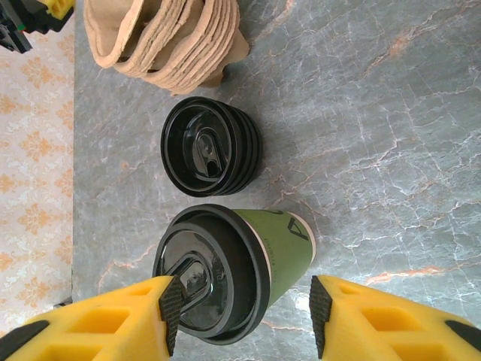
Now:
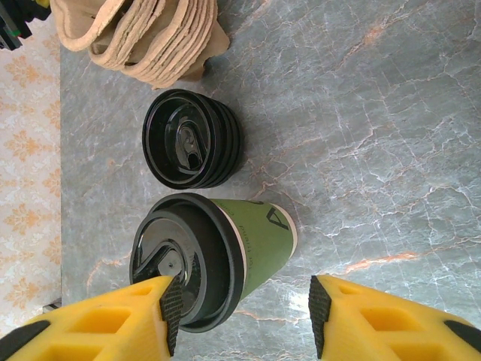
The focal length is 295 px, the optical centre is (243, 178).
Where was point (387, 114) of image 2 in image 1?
[412, 127]
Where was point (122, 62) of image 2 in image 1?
[145, 69]
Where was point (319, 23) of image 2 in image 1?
[342, 32]
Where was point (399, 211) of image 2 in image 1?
[423, 225]
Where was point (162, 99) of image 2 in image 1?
[182, 106]
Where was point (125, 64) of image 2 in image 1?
[148, 71]
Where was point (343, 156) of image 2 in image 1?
[365, 167]
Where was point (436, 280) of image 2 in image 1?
[461, 297]
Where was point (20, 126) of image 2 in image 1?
[34, 127]
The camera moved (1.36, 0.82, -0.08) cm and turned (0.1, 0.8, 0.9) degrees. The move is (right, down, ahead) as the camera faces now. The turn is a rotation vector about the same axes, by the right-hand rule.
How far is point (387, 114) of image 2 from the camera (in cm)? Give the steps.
In image 1: (412, 127)
Lens distortion: small
With the camera's turn undone = (412, 127) rotated by (-0.1, -0.8, -0.9) degrees = (406, 125)
Disparity in x = 406 - 387 = 19 px
Pixels from centre = 406 - 243 = 163 px
Depth = (focal length * move right - pixels from centre * move ahead) / disparity = (295 * 1.36 - 163 * (-0.08)) / 19 = (401.2 - (-13.04)) / 19 = 414.24 / 19 = 21.8 cm
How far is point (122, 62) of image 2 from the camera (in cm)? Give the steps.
In image 1: (145, 69)
Lens distortion: small
With the camera's turn undone = (145, 69) rotated by (-0.1, -0.8, -0.9) degrees = (139, 71)
Disparity in x = 139 - 122 = 17 px
Pixels from centre = 139 - 243 = -104 px
Depth = (focal length * move right - pixels from centre * move ahead) / disparity = (295 * 1.36 - (-104) * (-0.08)) / 17 = (401.2 - 8.32) / 17 = 392.88 / 17 = 23.1 cm
